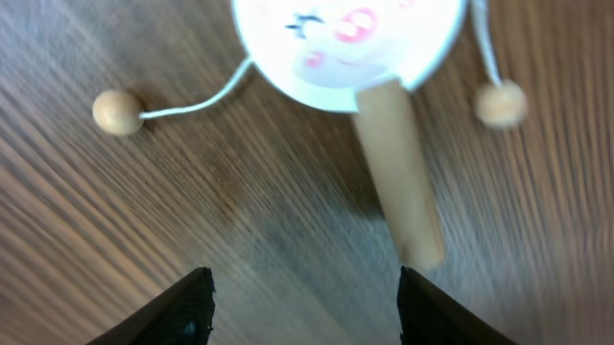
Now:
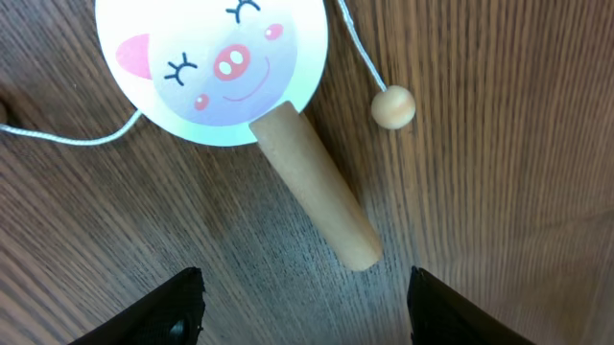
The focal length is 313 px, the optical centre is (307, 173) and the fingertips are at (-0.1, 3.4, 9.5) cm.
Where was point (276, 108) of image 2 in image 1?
[385, 82]
